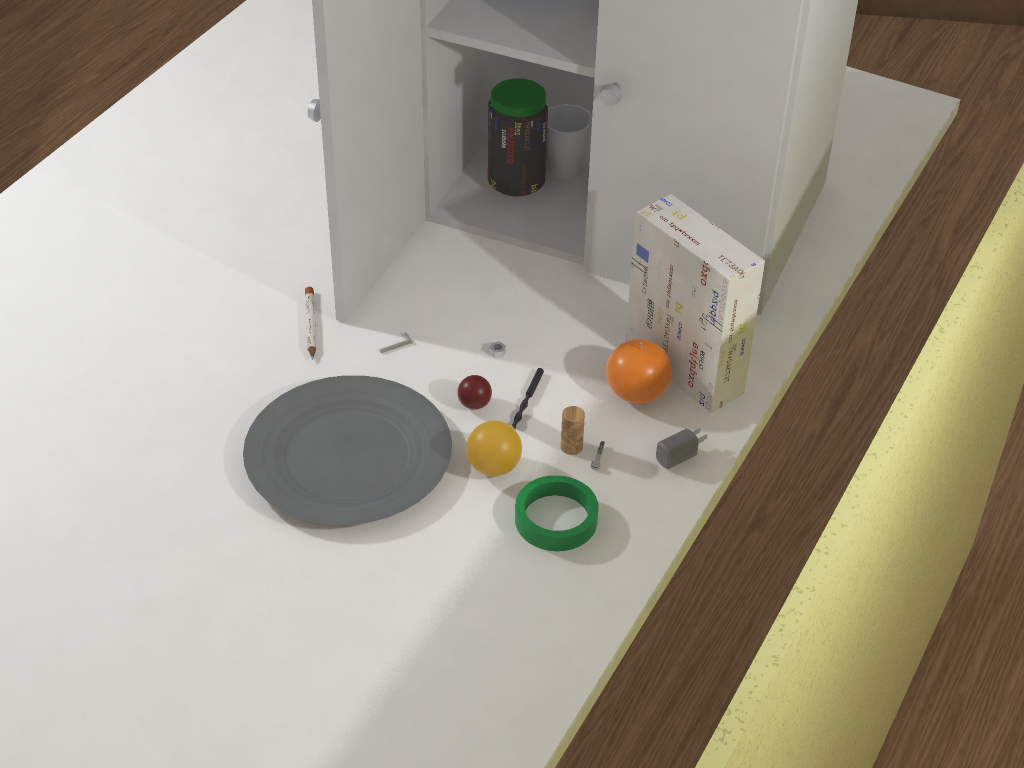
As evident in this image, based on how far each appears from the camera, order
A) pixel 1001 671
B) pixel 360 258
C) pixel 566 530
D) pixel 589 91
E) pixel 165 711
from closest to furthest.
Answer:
pixel 165 711 < pixel 566 530 < pixel 360 258 < pixel 589 91 < pixel 1001 671

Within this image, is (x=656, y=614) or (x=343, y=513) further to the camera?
(x=656, y=614)

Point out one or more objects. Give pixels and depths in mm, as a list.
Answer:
- marker (310, 321): 2169 mm

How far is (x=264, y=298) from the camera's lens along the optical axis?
2219mm

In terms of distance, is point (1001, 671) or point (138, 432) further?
point (1001, 671)

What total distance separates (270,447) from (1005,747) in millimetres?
1505

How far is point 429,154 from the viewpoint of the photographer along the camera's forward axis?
2.265 metres

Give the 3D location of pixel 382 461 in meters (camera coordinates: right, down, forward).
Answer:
(-0.155, 0.093, 2.001)

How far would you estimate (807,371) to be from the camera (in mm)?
3510

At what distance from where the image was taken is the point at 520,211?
2342 mm

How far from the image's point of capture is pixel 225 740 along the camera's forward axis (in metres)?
1.718

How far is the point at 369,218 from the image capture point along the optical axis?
2154 mm

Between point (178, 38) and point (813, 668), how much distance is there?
127.88 inches

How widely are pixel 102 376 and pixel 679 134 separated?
0.782 meters

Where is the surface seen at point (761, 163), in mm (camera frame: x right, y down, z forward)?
(304, -268, 2036)

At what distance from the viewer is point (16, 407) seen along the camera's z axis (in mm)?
2063

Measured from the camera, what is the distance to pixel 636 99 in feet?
6.722

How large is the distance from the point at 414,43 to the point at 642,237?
1.286 feet
